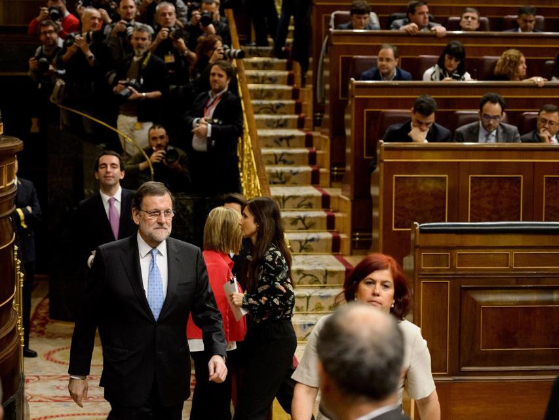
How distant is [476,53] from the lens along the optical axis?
1445cm

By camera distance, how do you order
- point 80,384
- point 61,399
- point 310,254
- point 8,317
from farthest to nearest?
point 310,254 > point 61,399 > point 8,317 > point 80,384

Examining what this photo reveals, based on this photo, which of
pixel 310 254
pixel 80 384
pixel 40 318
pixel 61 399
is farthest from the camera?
pixel 40 318

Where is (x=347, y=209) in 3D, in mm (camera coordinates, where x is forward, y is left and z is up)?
(12383, -462, 2)

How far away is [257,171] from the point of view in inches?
455

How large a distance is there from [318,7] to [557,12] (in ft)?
9.35

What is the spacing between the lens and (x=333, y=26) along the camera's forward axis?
588 inches

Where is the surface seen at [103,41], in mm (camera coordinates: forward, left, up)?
(15039, 1447, 1391)

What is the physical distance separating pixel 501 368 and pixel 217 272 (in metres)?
1.33

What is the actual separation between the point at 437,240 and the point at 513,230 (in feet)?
1.16

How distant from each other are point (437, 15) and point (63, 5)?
3688mm

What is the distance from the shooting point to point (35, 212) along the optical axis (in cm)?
1172

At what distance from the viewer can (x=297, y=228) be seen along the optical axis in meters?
12.8

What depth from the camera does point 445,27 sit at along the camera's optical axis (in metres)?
16.6

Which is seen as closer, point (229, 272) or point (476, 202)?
point (229, 272)

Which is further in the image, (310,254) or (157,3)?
(157,3)

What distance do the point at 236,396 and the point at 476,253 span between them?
1292 mm

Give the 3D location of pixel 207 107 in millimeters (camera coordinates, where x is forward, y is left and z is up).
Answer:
(13250, 523, 740)

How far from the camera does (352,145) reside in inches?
484

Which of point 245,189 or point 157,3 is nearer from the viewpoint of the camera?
point 245,189

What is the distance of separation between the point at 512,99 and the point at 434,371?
4.88 meters

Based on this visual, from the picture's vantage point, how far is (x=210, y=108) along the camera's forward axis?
43.3 feet

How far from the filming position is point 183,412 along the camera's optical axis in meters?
10.1
